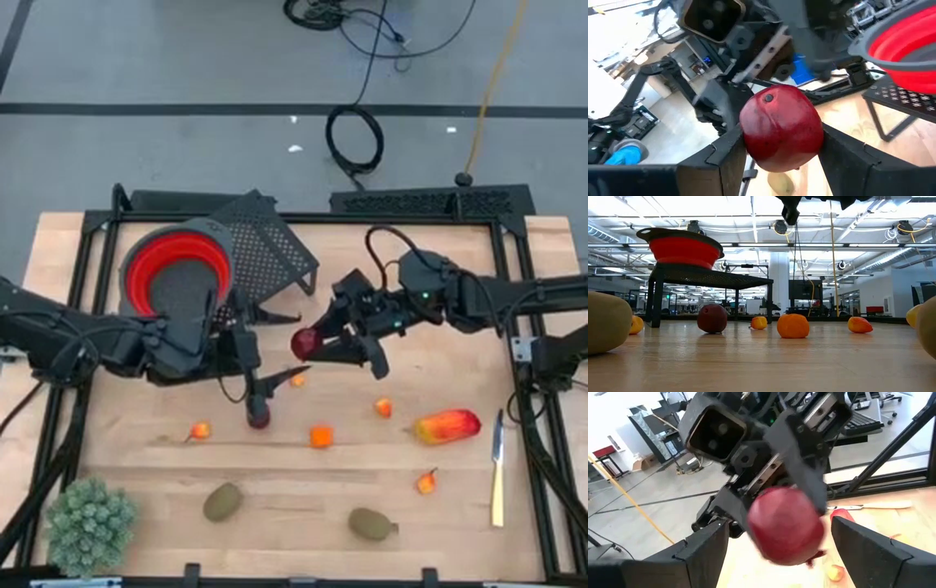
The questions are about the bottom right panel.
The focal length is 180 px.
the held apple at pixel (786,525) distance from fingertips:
1.9 centimeters
